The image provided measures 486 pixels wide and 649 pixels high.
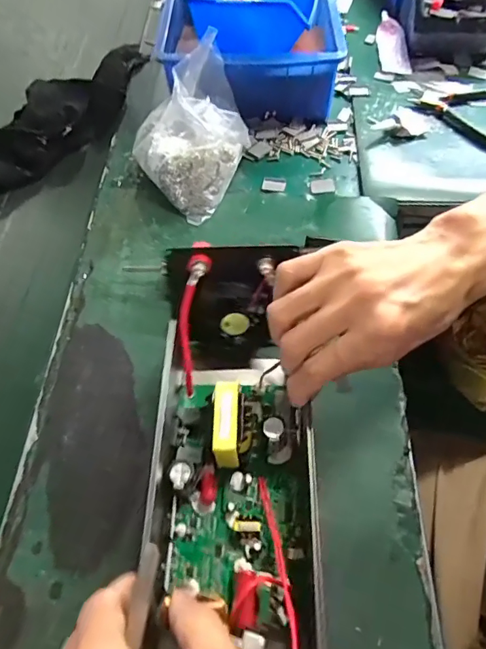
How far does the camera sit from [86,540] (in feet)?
1.04

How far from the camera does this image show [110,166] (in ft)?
1.61

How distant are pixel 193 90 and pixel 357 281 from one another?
0.32 m

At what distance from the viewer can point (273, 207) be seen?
1.495ft

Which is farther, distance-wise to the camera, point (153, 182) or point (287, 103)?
point (287, 103)

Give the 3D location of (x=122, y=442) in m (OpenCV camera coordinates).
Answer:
(-0.090, 0.087, 0.350)

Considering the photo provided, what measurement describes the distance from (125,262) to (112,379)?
11.3 centimetres

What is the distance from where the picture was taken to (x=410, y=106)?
52.1cm

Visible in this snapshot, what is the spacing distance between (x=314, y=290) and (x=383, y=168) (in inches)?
11.39

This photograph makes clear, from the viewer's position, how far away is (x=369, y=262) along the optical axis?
0.26m

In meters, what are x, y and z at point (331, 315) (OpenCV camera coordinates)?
(0.049, -0.006, 0.251)

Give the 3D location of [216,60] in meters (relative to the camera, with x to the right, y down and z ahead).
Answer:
(-0.026, -0.264, 0.439)

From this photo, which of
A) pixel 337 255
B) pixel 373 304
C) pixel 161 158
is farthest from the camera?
pixel 161 158

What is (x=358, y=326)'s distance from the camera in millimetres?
244

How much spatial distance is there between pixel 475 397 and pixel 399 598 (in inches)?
36.60

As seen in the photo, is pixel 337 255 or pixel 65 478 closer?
pixel 337 255

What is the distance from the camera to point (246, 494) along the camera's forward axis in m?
0.32

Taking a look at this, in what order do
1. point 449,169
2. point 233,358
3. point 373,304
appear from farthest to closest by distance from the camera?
1. point 449,169
2. point 233,358
3. point 373,304

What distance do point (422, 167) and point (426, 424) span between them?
2.873 feet

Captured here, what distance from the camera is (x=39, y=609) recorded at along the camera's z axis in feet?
0.97

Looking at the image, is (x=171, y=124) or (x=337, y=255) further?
(x=171, y=124)

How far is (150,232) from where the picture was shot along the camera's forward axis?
17.53 inches

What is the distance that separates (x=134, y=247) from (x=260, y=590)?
30.0 centimetres
